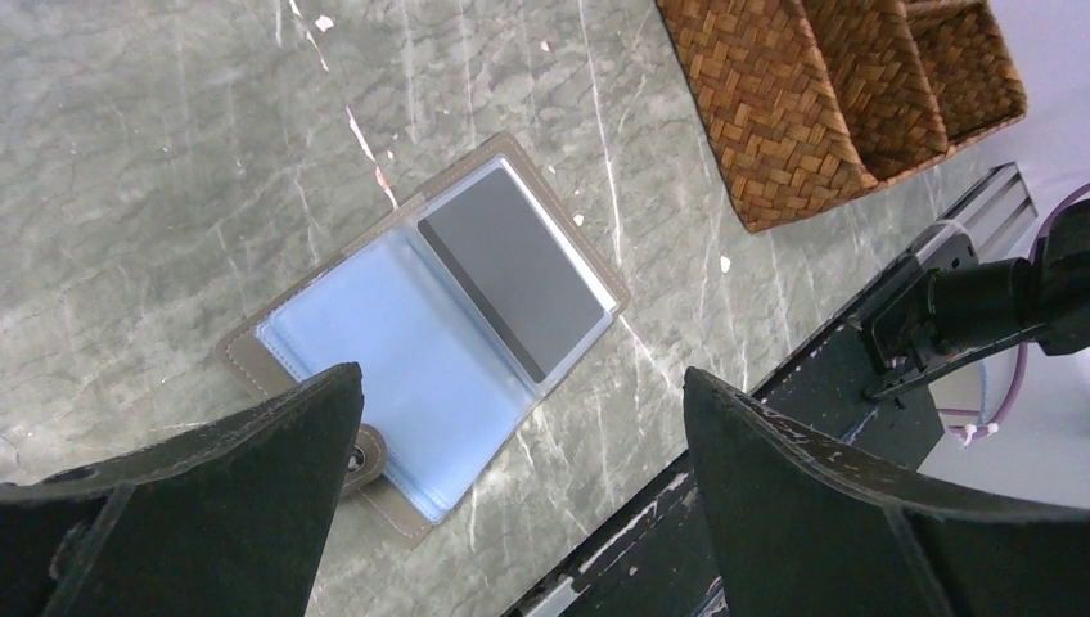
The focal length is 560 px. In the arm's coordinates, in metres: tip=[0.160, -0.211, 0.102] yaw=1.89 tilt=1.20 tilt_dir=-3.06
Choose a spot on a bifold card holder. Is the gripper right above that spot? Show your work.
Bifold card holder: pixel (467, 298)
Where the gripper would land: (422, 397)
Offset right in the image ≈ 0.016 m
Offset up in the image ≈ 0.042 m
Image right, in the arm's axes = (cos(yaw), sin(yaw)) = (cos(1.89), sin(1.89)) = (-0.314, 0.949)
Image up, in the arm's axes = (-sin(yaw), cos(yaw)) = (-0.949, -0.314)
Move = offset right * image right + offset up * image up = 0.016 * (-0.314, 0.949) + 0.042 * (-0.949, -0.314) = (-0.045, 0.002) m
Goal = tip + move = (0.160, -0.211) + (-0.045, 0.002) = (0.115, -0.209) m
Distance to move = sqrt((-0.045)^2 + 0.002^2) = 0.045 m
Lined up (within 0.02 m)? 0.045 >= 0.02, so no
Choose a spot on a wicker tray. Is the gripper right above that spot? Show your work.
Wicker tray: pixel (850, 89)
Where the gripper would land: (422, 397)
Offset right in the image ≈ 0.268 m
Offset up in the image ≈ 0.216 m
Image right, in the arm's axes = (cos(yaw), sin(yaw)) = (cos(1.89), sin(1.89)) = (-0.314, 0.949)
Image up, in the arm's axes = (-sin(yaw), cos(yaw)) = (-0.949, -0.314)
Move = offset right * image right + offset up * image up = 0.268 * (-0.314, 0.949) + 0.216 * (-0.949, -0.314) = (-0.289, 0.187) m
Goal = tip + move = (0.160, -0.211) + (-0.289, 0.187) = (-0.129, -0.024) m
Distance to move = sqrt((-0.289)^2 + 0.187^2) = 0.344 m
Lined up (within 0.02 m)? 0.344 >= 0.02, so no
